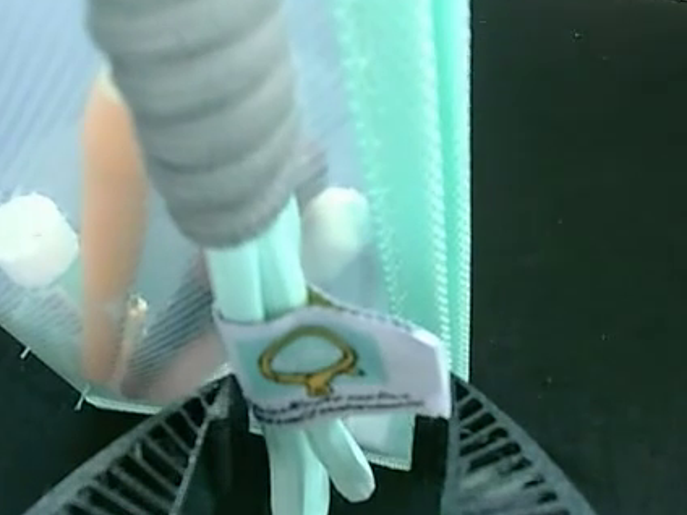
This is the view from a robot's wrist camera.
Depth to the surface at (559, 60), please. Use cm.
34.0
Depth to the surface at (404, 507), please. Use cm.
20.8
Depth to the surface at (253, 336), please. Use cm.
8.6
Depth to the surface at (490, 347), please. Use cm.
24.2
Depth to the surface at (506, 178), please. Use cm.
29.3
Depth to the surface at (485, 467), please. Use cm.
10.4
